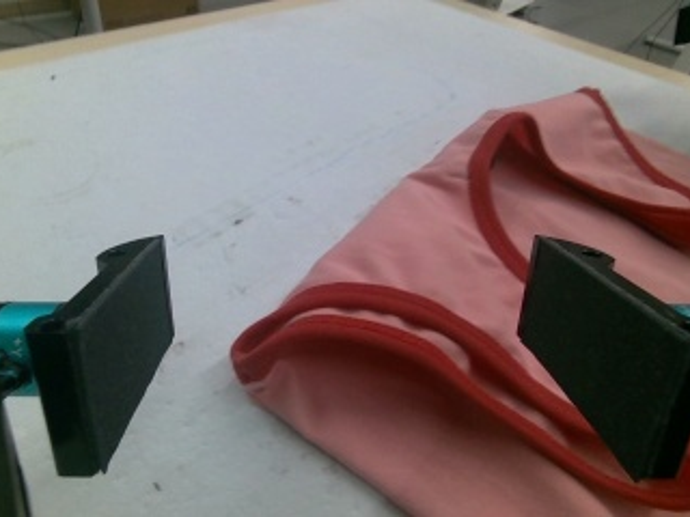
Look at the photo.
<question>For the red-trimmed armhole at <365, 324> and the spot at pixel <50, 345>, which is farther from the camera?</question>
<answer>red-trimmed armhole at <365, 324></answer>
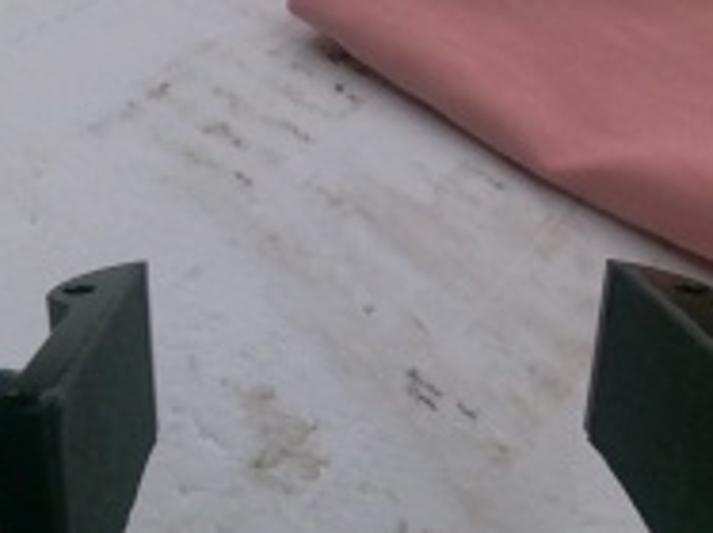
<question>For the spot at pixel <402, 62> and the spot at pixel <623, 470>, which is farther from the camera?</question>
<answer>spot at pixel <402, 62></answer>
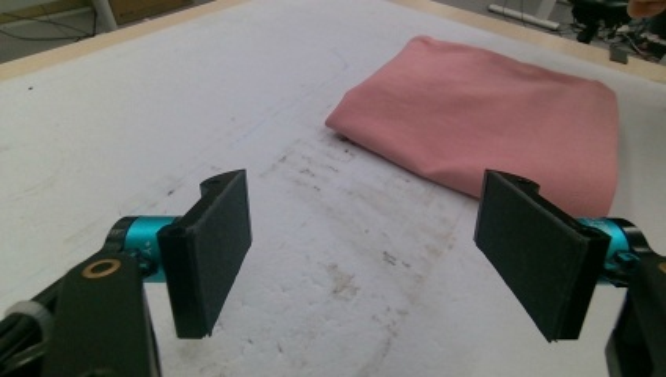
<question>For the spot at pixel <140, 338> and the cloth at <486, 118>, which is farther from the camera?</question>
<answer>cloth at <486, 118></answer>
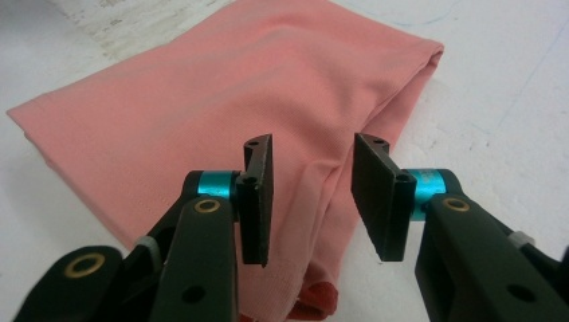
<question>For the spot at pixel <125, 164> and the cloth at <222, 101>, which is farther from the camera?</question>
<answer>cloth at <222, 101></answer>
